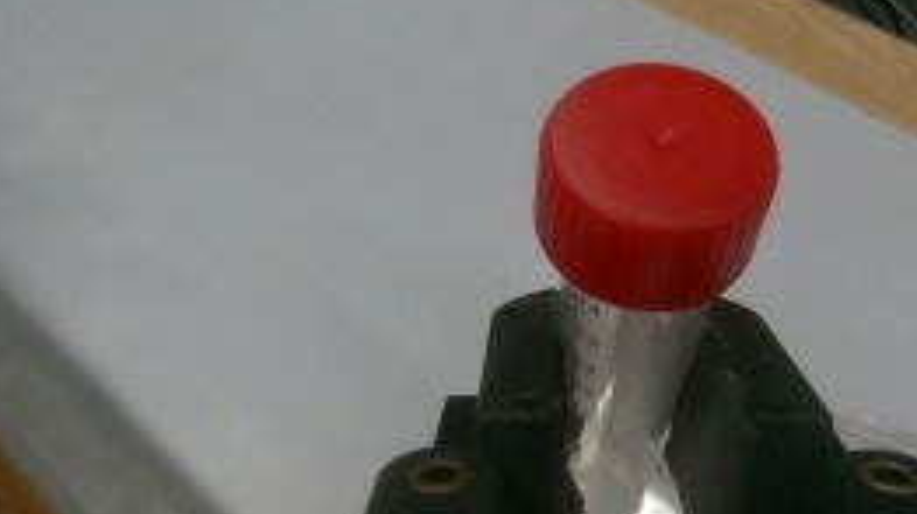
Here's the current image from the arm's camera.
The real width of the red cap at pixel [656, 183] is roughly 0.6 inches.
